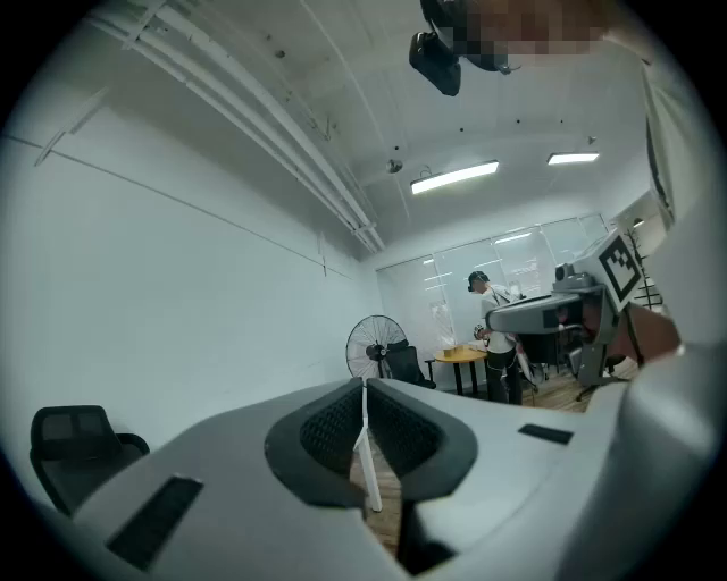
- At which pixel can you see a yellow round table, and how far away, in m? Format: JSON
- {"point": [459, 356], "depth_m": 1.8}
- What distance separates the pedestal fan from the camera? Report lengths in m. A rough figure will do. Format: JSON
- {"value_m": 1.7}
